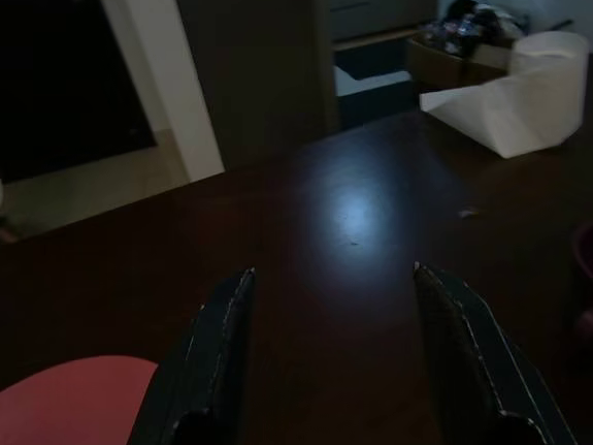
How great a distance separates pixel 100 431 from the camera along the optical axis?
0.936ft

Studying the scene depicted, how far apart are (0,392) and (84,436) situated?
0.314 feet

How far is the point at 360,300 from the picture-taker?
344 millimetres

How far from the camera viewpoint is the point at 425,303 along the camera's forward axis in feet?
0.324

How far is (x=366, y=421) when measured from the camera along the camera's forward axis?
0.257m

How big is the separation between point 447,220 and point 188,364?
0.382 meters

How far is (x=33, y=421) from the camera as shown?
295 millimetres

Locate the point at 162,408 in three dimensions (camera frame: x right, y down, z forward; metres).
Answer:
(-0.021, 0.029, 0.065)

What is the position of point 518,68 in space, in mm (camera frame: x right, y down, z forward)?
(270, -187, 504)

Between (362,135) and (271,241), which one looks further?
(362,135)

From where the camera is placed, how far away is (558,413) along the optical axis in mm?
64

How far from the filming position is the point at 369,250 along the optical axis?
0.395m

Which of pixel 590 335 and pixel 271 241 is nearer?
pixel 590 335

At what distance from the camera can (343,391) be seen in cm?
27.6

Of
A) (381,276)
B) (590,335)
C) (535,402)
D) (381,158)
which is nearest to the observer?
(535,402)

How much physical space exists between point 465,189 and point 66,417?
419 mm

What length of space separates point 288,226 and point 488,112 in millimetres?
280

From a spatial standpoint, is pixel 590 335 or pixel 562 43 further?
pixel 562 43

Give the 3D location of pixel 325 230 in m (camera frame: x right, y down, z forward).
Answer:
(0.030, 0.009, 0.431)

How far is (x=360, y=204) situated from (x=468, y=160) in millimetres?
150

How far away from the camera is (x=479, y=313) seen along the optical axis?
3.14 inches

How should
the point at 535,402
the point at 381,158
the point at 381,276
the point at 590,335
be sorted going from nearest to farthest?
the point at 535,402
the point at 590,335
the point at 381,276
the point at 381,158

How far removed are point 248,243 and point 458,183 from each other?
0.788 ft
